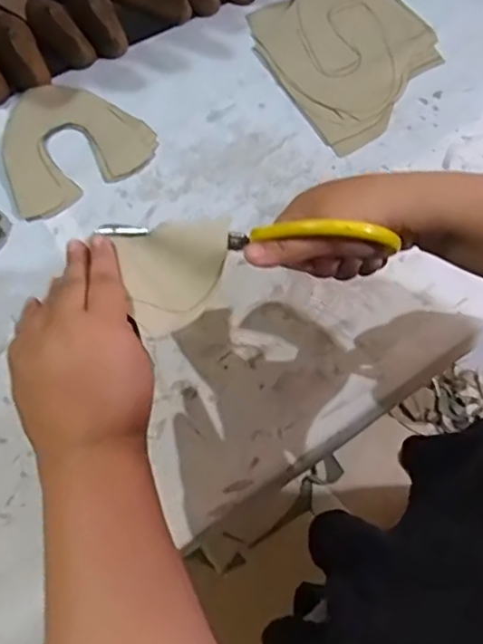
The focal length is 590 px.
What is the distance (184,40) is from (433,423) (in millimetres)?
975

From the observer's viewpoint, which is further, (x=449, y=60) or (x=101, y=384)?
(x=449, y=60)

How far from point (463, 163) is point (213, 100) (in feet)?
1.06

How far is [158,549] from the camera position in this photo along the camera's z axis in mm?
348

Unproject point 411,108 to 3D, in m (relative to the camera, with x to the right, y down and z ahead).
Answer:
(0.216, -0.272, 0.713)

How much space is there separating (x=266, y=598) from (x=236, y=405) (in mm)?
806

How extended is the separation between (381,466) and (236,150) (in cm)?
86.1

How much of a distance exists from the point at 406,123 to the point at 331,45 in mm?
152

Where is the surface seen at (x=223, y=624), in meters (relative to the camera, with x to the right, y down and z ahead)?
(-0.032, 0.583, 1.235)

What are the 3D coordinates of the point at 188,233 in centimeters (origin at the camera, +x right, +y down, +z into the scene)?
(-3.9, -6.6, 43.5)

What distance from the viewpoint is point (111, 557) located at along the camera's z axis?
32.9 centimetres

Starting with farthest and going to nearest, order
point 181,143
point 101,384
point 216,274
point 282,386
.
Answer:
point 181,143 > point 282,386 > point 216,274 > point 101,384

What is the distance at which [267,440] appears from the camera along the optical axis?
0.58 metres

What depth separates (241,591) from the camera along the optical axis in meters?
1.26

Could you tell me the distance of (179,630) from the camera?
1.071ft

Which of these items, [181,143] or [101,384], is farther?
[181,143]

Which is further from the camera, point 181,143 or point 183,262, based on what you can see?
point 181,143

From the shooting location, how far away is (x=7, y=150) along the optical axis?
713mm

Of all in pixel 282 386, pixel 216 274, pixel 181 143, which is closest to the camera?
pixel 216 274

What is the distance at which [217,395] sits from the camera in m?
0.61

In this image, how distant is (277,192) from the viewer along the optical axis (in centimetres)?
68.7

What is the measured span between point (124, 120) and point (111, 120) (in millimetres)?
16

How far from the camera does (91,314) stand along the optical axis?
37.7 centimetres
